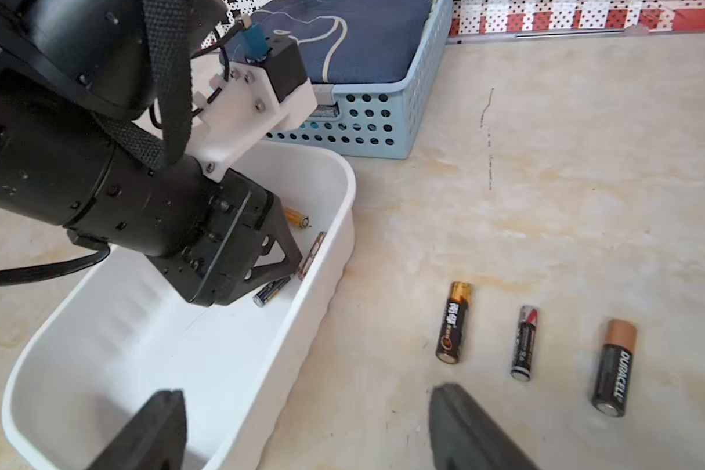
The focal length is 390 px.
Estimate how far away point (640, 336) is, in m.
0.23
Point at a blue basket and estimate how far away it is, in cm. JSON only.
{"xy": [370, 127], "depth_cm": 36.5}
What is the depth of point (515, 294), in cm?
26.4
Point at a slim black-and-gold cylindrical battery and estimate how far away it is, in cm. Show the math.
Pixel: (447, 352)
Edge pixels: (446, 362), (461, 282)
Apparent size = √((461 − 446)² + (362 − 282)²) = 81 px
Physical size ≈ 5.2 cm
Depth = focal length × physical size / apparent size = 390 × 5.2 / 81 = 25.0 cm
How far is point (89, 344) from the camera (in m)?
0.28
